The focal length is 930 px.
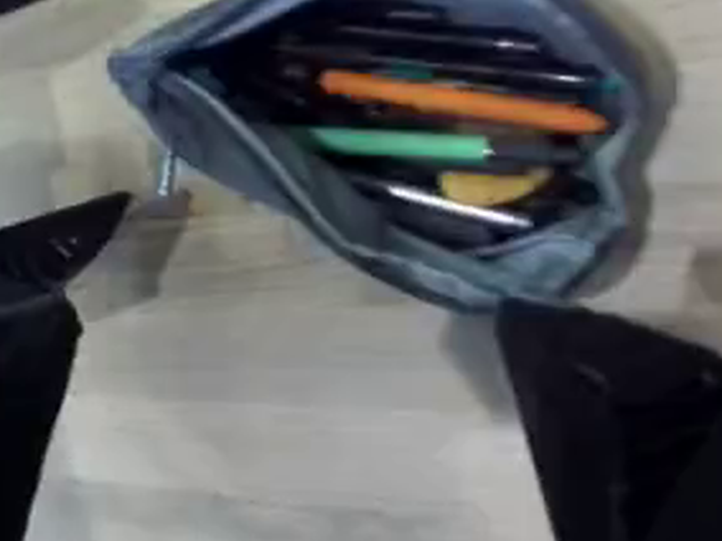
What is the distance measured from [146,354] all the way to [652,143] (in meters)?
0.26

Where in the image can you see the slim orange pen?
(458, 97)

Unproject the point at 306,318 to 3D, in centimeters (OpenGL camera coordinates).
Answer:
(-2.6, -2.3, -43.4)

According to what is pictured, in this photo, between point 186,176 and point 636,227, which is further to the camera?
point 186,176

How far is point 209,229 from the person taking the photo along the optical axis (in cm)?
45.6

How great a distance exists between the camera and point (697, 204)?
36.4 centimetres

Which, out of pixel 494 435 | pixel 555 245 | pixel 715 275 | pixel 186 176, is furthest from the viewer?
pixel 186 176

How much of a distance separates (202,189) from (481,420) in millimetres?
176

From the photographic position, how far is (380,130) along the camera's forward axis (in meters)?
0.38

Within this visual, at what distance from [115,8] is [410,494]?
0.29 meters

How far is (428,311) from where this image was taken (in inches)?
16.07

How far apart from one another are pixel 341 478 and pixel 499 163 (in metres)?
0.17

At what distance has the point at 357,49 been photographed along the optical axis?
1.266 feet

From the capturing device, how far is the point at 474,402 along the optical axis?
0.40 meters

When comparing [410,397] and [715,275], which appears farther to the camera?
[410,397]

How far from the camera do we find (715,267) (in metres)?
0.36

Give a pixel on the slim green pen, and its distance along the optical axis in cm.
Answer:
[435,140], 36.3 cm

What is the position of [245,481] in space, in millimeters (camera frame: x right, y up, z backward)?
(-56, -102, -448)

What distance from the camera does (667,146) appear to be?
0.37m
